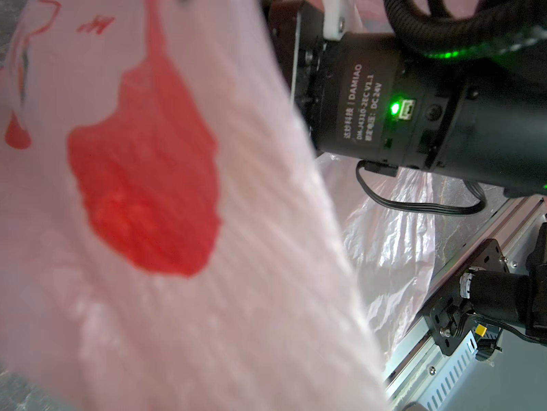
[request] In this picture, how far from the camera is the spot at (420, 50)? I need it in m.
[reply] Roughly 0.087 meters from the viewpoint.
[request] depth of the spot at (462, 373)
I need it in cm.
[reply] Depth: 33.9 centimeters.
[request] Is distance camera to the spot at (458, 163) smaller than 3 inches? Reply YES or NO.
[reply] NO
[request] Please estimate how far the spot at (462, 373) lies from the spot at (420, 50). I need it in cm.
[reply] About 43.5 centimeters, straight-line.
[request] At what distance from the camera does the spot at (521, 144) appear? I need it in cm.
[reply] Roughly 8.4 centimeters from the viewpoint.
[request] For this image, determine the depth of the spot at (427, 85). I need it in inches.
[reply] 3.6 inches from the camera.
